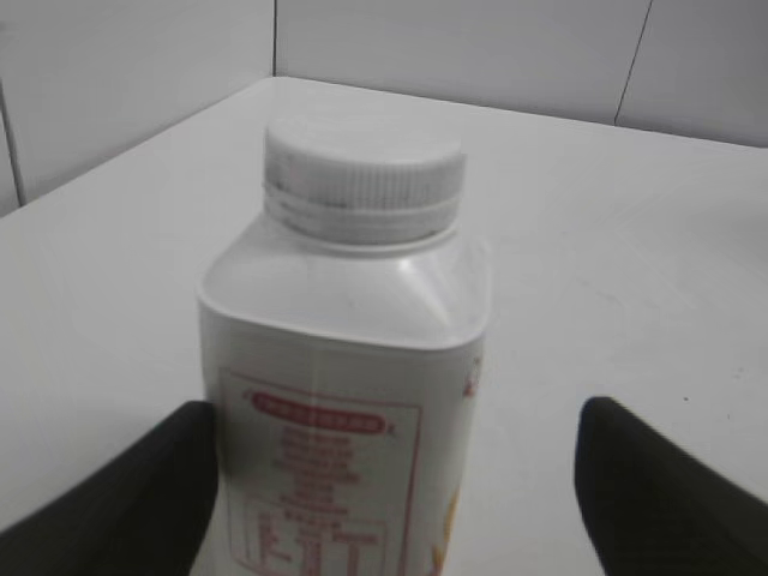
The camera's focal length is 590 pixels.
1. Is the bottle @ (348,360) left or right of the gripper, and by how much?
For the bottle @ (348,360): 0.01m to the left.
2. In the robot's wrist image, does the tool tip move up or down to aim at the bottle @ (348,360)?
Up, toward the bottle @ (348,360).
